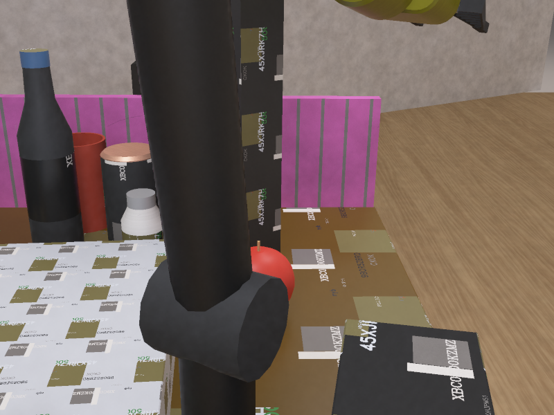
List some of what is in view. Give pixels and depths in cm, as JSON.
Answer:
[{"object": "bottle", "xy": [47, 156], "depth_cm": 69.7}]

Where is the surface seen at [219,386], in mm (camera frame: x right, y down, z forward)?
(-29, 91, 318)

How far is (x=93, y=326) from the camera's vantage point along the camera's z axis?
492mm

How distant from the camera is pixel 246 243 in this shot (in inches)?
11.69

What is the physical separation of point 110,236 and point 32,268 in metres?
0.15

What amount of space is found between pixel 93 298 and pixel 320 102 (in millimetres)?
483

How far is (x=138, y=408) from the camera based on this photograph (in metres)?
0.40

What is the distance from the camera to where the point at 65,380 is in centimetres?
42.9

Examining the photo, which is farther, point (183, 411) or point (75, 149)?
point (75, 149)

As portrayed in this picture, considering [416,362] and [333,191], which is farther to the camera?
[333,191]

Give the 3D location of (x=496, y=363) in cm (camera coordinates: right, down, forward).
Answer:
(56.2, 40.1, 160.4)

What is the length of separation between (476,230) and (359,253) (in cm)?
177.6

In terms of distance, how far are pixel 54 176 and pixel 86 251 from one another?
136 mm

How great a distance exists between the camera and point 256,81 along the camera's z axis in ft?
2.04

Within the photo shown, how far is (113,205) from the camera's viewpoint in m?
0.71

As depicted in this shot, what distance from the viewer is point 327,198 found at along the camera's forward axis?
95.3 cm

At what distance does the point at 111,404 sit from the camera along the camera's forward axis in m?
0.41

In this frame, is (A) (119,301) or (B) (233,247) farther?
(A) (119,301)
